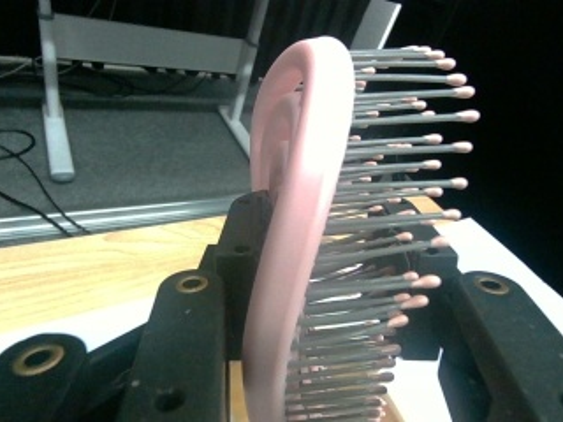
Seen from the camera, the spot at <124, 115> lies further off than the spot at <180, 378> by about sixty-two inches.
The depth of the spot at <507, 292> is three inches.
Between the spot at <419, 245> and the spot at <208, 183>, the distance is fifty-five inches.
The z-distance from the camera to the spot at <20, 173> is forty-eight inches.
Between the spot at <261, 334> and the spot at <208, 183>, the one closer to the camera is the spot at <261, 334>.
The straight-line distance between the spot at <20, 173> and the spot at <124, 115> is twenty-one inches.
